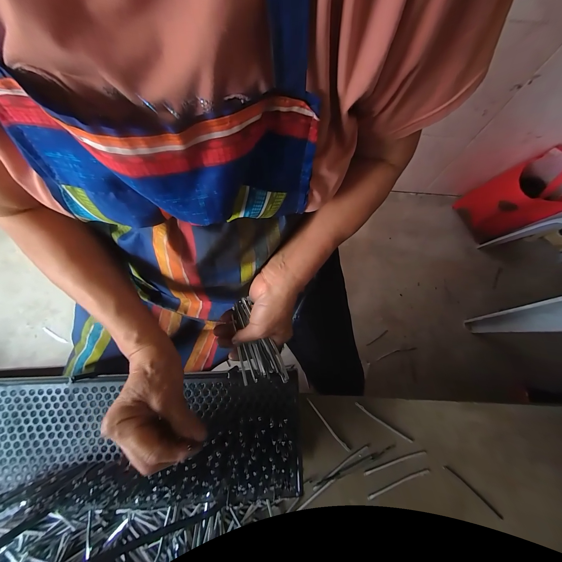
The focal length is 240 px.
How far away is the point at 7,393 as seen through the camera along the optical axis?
32.7 cm

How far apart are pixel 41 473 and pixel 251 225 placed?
0.401 metres

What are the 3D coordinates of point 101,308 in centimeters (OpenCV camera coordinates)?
(-19.2, 2.9, 26.1)

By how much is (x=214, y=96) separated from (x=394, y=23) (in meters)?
0.104

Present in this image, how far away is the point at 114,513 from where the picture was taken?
356 mm

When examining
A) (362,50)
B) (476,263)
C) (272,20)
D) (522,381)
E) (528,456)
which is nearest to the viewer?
(272,20)

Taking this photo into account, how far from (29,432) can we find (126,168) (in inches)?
15.62

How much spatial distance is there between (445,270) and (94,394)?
3.814 ft

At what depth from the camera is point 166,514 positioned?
35.5 cm

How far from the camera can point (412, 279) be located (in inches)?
38.98

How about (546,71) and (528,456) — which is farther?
(546,71)

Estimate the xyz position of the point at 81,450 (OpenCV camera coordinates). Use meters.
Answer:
(-0.256, 0.217, 0.312)

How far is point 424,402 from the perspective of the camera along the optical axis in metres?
0.412

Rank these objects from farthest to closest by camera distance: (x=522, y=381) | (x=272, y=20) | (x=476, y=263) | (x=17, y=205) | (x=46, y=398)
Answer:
(x=476, y=263), (x=522, y=381), (x=46, y=398), (x=17, y=205), (x=272, y=20)

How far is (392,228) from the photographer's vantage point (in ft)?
3.428

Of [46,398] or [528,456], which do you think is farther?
[528,456]

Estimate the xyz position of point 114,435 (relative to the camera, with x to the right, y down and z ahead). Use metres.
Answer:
(-0.145, 0.134, 0.211)

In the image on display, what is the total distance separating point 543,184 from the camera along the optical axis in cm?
83.8

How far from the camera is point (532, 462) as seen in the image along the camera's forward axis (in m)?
0.401

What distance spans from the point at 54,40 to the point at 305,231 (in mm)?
236

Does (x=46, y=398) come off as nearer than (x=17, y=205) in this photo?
No

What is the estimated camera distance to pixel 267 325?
0.293 metres

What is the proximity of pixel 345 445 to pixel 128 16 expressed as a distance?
1.686ft
